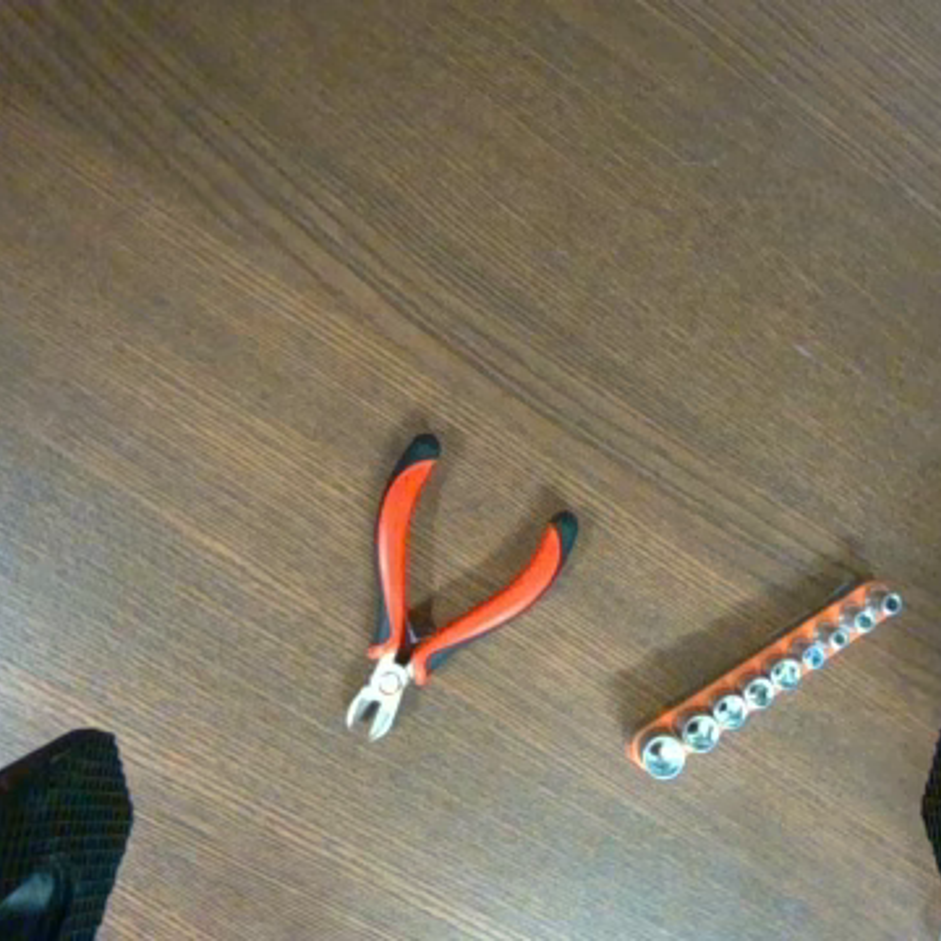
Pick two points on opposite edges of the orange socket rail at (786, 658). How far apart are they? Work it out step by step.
Physical size ≈ 12.2 cm
Opposite edges: (639, 765), (887, 586)
Apparent size = sqrt((887 - 639)^2 + (765 - 586)^2) = 306 px
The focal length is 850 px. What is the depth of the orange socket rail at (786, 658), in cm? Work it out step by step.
Depth = focal length * physical size / apparent size = 850 * 12.2 / 306 = 33.9 cm
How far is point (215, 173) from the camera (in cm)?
31.0
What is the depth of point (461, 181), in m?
0.33
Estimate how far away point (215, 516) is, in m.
0.30
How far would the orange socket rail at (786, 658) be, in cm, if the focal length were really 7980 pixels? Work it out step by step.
Depth = focal length * physical size / apparent size = 7980 * 12.2 / 306 = 318.2 cm
